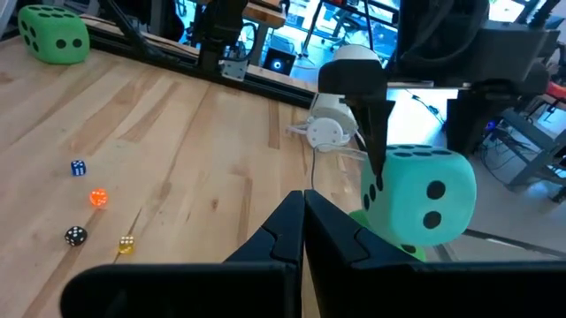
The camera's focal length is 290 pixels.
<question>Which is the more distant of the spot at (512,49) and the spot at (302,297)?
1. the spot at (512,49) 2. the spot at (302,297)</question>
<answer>2.</answer>
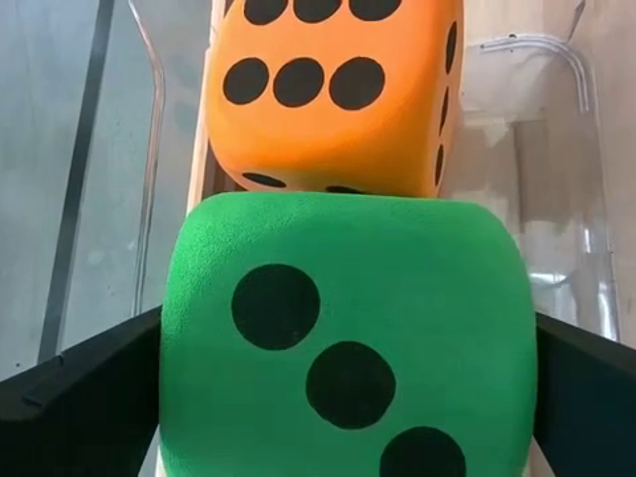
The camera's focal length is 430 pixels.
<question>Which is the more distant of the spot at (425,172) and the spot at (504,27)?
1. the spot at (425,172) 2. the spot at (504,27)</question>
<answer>2.</answer>
